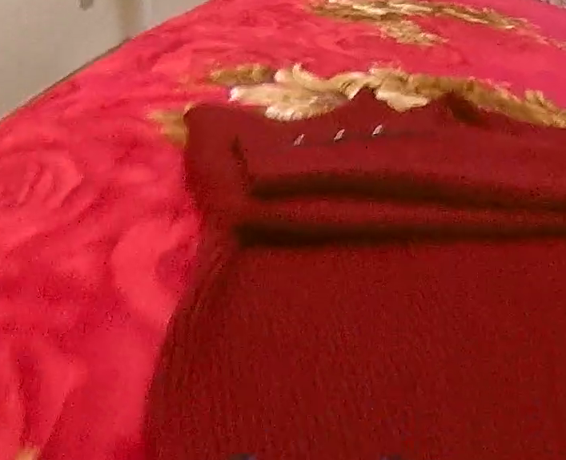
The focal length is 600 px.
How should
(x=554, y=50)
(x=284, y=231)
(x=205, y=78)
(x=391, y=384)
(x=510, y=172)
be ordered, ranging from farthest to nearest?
(x=554, y=50) → (x=205, y=78) → (x=510, y=172) → (x=284, y=231) → (x=391, y=384)

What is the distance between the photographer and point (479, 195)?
1.324ft

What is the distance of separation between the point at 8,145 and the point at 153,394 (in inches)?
14.93

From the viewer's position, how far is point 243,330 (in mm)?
311

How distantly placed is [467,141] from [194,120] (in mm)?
226

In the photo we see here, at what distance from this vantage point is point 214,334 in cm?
30.8

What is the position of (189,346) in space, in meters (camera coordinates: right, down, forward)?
(-0.048, 0.058, 0.295)

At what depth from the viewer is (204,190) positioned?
1.385 ft

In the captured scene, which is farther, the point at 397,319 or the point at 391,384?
the point at 397,319

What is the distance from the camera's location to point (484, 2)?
131.2cm

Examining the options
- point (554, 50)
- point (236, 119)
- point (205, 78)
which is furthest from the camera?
point (554, 50)

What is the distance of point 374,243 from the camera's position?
38.2cm

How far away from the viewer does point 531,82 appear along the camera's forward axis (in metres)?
0.776

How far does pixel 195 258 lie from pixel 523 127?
14.95 inches

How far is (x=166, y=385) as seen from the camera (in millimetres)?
274

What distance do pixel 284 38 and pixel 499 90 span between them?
33.0cm

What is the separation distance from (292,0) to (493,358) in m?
1.005

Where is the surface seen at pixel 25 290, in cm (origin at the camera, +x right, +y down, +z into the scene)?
(-16.1, 3.3, 34.8)

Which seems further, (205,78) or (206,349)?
(205,78)

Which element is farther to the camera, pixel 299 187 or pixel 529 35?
pixel 529 35

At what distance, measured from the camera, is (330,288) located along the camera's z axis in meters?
0.343

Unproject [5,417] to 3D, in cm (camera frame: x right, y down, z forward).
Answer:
(-14.1, 8.8, 26.5)

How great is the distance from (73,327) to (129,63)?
1.764 feet
